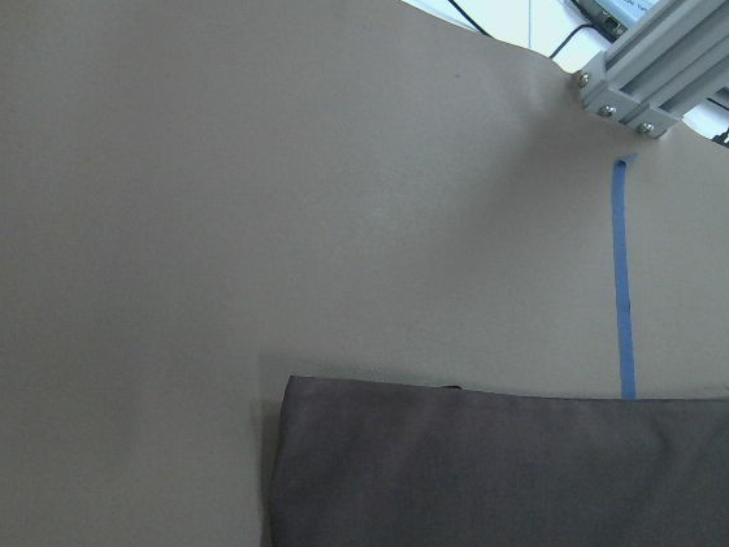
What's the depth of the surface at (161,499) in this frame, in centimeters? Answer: 22.5cm
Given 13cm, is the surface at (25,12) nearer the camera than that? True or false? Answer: false
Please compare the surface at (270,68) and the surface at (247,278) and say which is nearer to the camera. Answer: the surface at (247,278)
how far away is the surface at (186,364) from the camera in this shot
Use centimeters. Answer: 24.8cm
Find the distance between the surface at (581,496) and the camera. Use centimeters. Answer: 29.7cm
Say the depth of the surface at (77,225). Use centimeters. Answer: 25.2cm
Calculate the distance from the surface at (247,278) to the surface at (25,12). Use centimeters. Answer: 16.1cm
